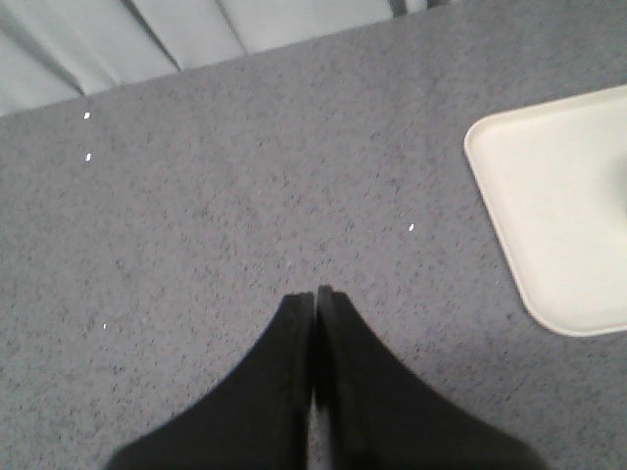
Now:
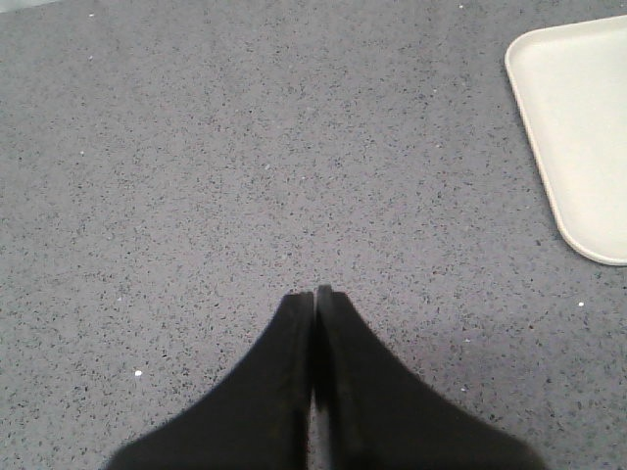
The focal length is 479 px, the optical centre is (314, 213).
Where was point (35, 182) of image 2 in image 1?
[43, 283]
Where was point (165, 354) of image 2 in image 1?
hidden
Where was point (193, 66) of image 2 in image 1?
[184, 161]
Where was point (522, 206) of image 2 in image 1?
[490, 282]
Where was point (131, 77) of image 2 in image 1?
[128, 175]
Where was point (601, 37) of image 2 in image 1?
[548, 117]
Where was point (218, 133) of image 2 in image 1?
[211, 225]
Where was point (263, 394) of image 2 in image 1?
on the gripper
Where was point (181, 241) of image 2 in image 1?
[182, 334]
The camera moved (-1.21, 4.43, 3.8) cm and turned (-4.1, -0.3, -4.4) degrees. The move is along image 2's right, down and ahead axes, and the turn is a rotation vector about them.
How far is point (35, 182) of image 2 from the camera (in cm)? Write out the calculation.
In image 1: (43, 283)
Lens distortion: small
With the camera's turn undone = (43, 283) rotated by (4.1, 0.3, 4.4) degrees = (45, 228)
Disparity in y = 228 - 182 = 46 px
Pixels from centre = 228 - 213 = 15 px
Depth = (focal length * move down - pixels from centre * move ahead) / disparity = (479 * 4.43 - 15 * 3.8) / 46 = (2121.97 - 57) / 46 = 2064.97 / 46 = 44.9 cm
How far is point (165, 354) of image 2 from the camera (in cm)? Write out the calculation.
In image 1: hidden, so can't triangulate
Depth ≈ 34.8 cm
